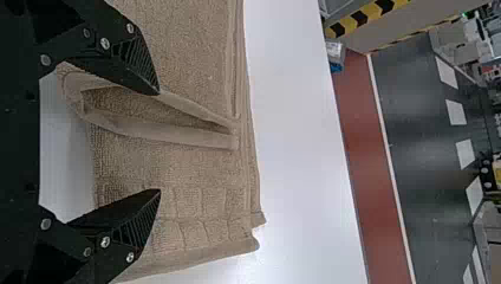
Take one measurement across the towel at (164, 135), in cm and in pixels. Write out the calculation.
True size ≈ 16.7 cm
Endpoints: (90, 143), (252, 126)
Apparent size = sqrt((252 - 90)^2 + (143 - 126)^2) = 163 px
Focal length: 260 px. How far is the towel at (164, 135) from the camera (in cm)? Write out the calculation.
Depth = focal length * true size / apparent size = 260 * 16.7 / 163 = 26.6 cm
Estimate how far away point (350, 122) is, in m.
2.315
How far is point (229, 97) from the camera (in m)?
0.293
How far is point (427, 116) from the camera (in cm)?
420.1
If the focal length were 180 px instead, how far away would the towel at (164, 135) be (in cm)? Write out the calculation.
Depth = focal length * true size / apparent size = 180 * 16.7 / 163 = 18.4 cm
